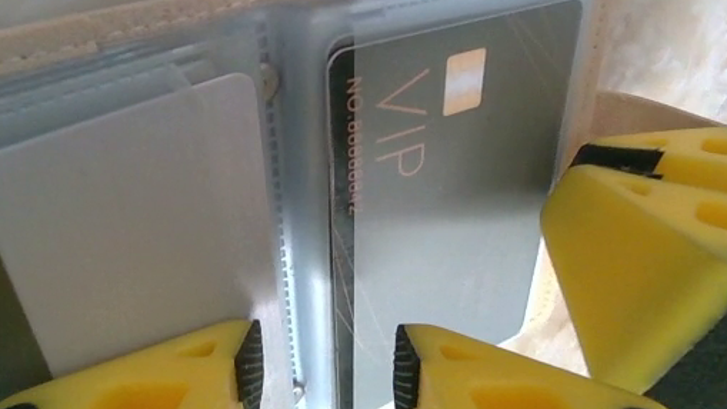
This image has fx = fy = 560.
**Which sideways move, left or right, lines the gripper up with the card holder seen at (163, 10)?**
Left.

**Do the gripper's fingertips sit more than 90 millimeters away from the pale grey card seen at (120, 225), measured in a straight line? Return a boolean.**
False

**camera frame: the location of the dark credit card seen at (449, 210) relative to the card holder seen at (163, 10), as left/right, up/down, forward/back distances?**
45 millimeters to the right / 30 millimeters down / 29 millimeters forward.

